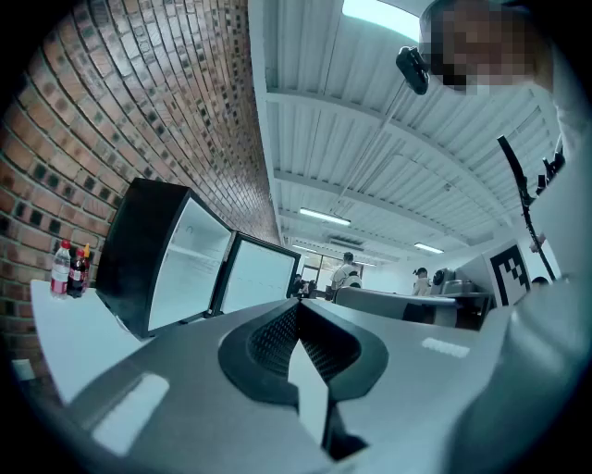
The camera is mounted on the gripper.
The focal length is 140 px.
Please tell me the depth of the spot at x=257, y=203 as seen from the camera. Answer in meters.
Roughly 2.06 m from the viewpoint.

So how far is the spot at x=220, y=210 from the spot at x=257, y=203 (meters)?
Around 0.96 m, point to point.

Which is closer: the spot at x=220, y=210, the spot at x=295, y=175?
The nearer one is the spot at x=220, y=210.

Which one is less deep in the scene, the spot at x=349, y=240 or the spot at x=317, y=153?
That would be the spot at x=317, y=153.

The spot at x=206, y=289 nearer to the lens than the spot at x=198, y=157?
yes

